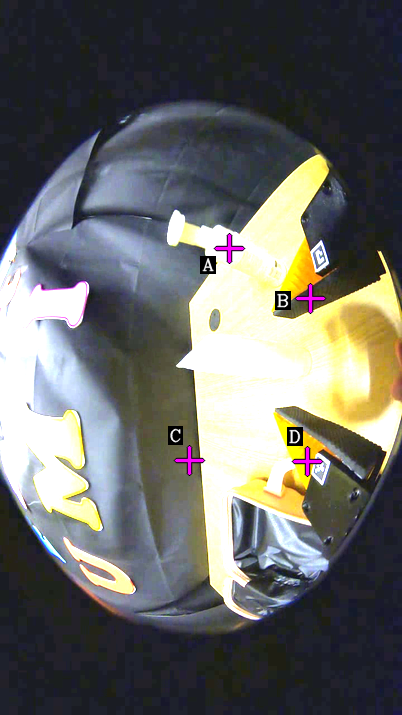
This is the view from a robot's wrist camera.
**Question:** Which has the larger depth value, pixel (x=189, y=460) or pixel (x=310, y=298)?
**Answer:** My answer is pixel (x=189, y=460).

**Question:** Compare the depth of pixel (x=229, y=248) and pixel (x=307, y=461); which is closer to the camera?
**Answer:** Pixel (x=307, y=461) is the nearer one.

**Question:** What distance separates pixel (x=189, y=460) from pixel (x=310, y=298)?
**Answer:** Looks like 452 mm.

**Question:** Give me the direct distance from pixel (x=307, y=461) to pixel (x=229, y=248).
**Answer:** About 200 mm apart.

